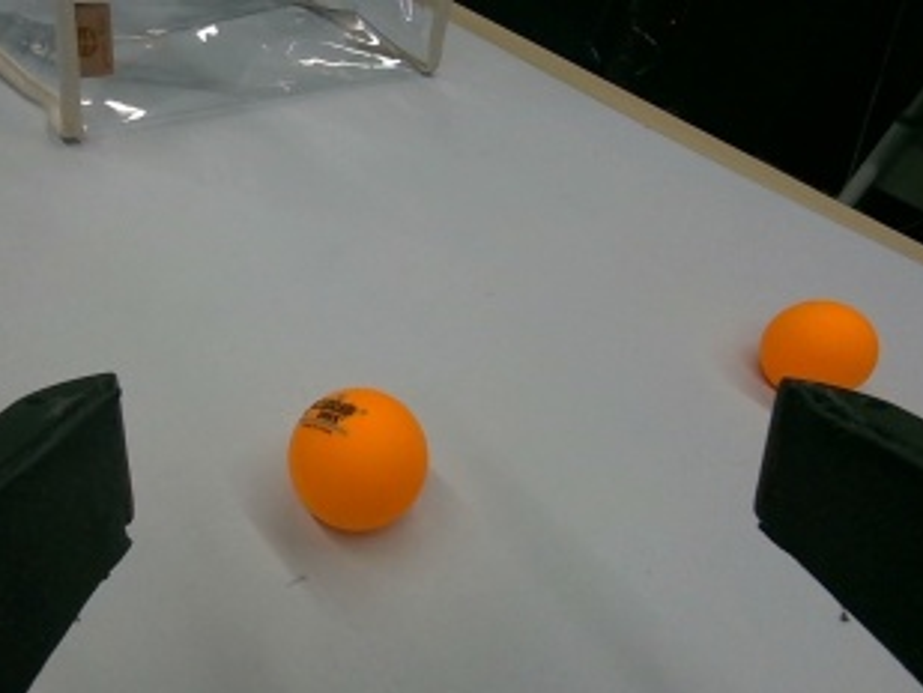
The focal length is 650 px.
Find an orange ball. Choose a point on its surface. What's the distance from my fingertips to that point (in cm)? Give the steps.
Where the fingertips would meet: at (438, 395), depth ≈ 11.2 cm
Orange ball: at (359, 443), depth ≈ 16.8 cm
Forward = object depth - fingertip depth = 16.8 - 11.2 = 5.6 cm
Right of the fingertips ≈ -1.6 cm
Down from the fingertips ≈ 1.6 cm
Straight-line distance = √(forward² + right² + down²) = √(5.6² + (-1.6)² + 1.6²) = 6.0 cm
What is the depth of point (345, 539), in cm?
18.9
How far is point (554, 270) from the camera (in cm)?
30.2
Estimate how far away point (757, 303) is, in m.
0.31
